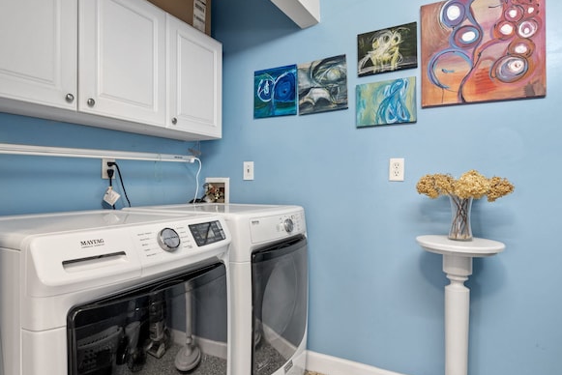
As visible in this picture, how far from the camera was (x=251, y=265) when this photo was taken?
1.34m

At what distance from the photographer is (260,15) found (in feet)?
7.02

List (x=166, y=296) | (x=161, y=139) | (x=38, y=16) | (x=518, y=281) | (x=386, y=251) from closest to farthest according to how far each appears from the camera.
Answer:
(x=166, y=296), (x=38, y=16), (x=518, y=281), (x=386, y=251), (x=161, y=139)

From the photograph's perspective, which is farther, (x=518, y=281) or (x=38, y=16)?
(x=518, y=281)

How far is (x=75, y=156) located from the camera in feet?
4.89

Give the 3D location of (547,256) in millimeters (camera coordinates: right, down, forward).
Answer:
(1156, 299, 1410)

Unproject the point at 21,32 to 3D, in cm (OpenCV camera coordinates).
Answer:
(-92, -55, 118)

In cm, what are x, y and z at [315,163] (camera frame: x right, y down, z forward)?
(21, -14, 194)

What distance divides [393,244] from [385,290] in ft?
0.82

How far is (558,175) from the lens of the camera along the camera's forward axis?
1.39 metres

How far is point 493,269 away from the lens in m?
1.50

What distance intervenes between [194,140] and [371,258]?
1.43 meters

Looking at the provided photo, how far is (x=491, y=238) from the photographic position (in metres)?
1.50

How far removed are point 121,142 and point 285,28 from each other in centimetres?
121

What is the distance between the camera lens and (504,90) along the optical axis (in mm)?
1472

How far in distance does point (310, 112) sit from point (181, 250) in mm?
1210

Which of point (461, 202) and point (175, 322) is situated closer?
point (175, 322)

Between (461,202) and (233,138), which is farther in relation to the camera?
(233,138)

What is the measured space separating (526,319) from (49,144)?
7.56ft

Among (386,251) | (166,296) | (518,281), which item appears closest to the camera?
(166,296)

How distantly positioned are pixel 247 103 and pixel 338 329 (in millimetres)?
1495

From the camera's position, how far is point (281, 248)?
4.98ft

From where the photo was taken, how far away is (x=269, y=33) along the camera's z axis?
2.11 m
